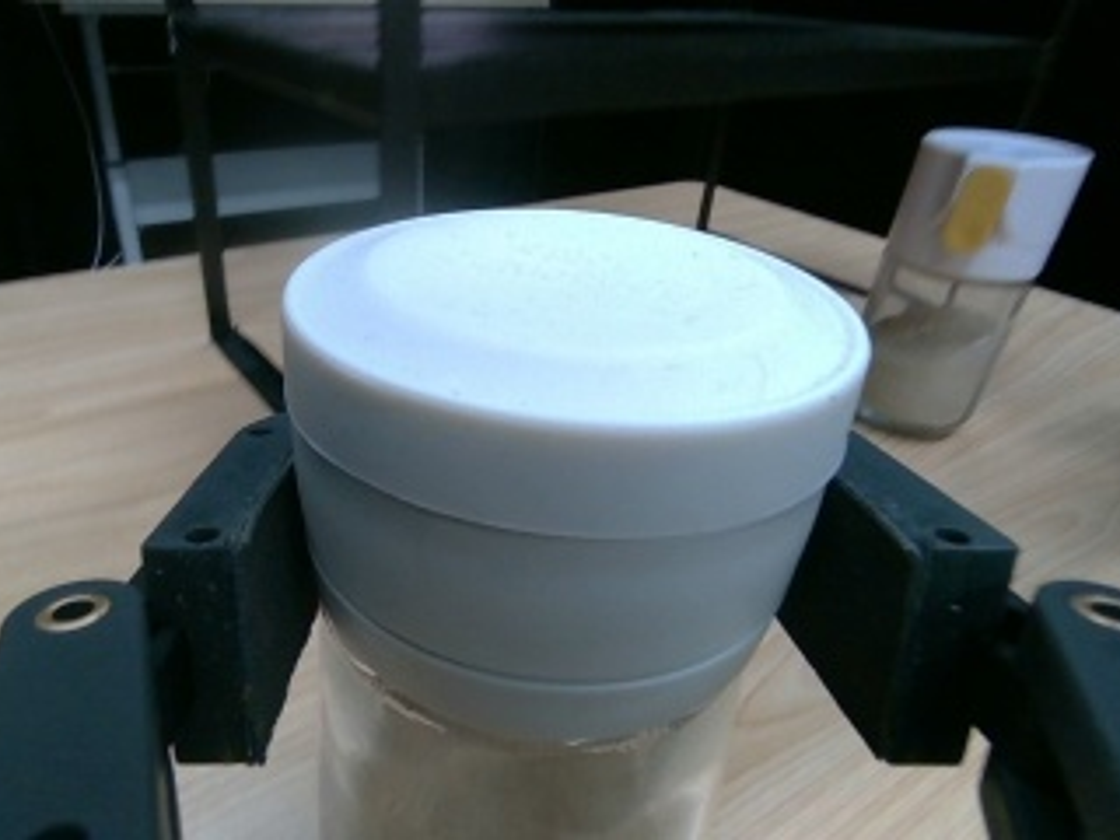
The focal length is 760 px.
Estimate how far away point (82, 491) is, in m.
0.29
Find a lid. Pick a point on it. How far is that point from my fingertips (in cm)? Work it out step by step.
Where the fingertips would meet: at (527, 471), depth ≈ 11.4 cm
Lid: at (995, 180), depth ≈ 27.4 cm
Ahead = object depth - fingertip depth = 27.4 - 11.4 = 16.0 cm
Right of the fingertips ≈ 18.4 cm
Down from the fingertips ≈ -9.5 cm
Straight-line distance = sqrt(ahead^2 + right^2 + down^2) = sqrt(16.0^2 + 18.4^2 + (-9.5)^2) = 26.2 cm
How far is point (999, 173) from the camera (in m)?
0.27
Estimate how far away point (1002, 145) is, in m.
0.29
